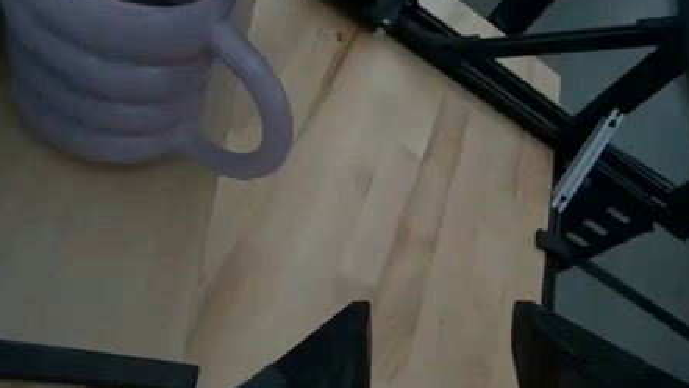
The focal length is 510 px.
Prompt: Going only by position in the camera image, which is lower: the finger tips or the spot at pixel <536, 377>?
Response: In the camera image, the spot at pixel <536, 377> appears lower than the finger tips.

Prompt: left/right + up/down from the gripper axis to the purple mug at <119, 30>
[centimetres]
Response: You'd move 12.0 centimetres to the left and 6.5 centimetres up.

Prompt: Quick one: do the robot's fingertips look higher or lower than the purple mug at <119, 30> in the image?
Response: The robot's fingertips are lower in the image.

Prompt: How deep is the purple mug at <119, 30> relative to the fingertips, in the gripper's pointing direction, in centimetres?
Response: About 11.3 centimetres along the axis.

